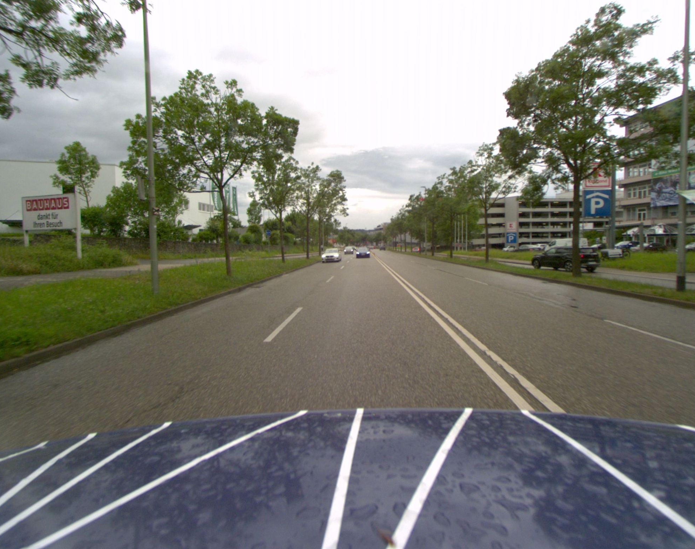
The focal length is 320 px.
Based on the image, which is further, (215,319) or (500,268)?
(500,268)

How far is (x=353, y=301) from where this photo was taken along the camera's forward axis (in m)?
9.69

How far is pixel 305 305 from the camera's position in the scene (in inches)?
373

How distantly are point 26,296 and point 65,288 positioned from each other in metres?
1.20

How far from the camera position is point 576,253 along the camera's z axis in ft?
44.1

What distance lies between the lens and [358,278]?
16664 mm

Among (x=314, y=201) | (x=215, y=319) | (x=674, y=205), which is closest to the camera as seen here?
(x=215, y=319)

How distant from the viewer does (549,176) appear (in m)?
15.5

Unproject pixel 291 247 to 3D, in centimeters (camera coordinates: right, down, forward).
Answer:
(-1091, -552, 6419)

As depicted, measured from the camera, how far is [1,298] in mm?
7469

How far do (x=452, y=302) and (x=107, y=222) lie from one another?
24.5 metres

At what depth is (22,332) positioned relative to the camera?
18.7 feet

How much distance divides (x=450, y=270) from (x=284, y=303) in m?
13.7

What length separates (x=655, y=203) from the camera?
5502cm

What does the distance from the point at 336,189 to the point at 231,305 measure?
904 inches

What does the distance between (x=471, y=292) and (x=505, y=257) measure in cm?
2937

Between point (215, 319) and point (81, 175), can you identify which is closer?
point (215, 319)

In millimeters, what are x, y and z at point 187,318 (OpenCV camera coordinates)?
(-4056, 1083, 8479)

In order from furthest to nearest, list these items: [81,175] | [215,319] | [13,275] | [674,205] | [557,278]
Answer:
[674,205]
[81,175]
[557,278]
[13,275]
[215,319]

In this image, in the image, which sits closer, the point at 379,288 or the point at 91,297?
the point at 91,297

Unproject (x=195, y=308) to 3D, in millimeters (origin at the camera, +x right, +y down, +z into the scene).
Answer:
(-4382, 950, 9620)

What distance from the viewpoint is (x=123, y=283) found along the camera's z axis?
11698 mm

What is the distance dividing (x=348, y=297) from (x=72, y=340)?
6.81 metres
